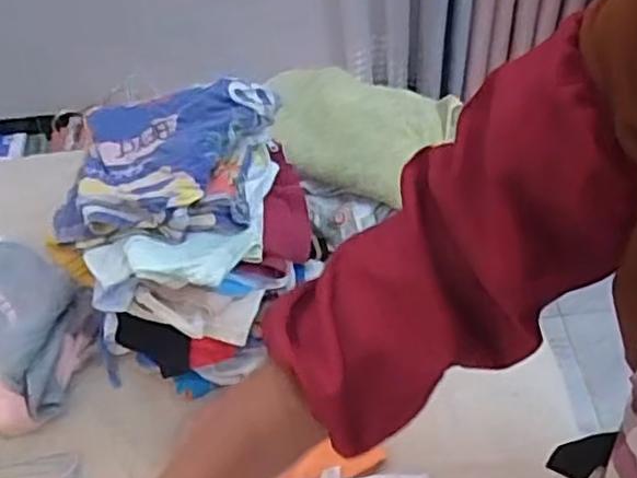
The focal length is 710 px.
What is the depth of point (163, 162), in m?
0.66
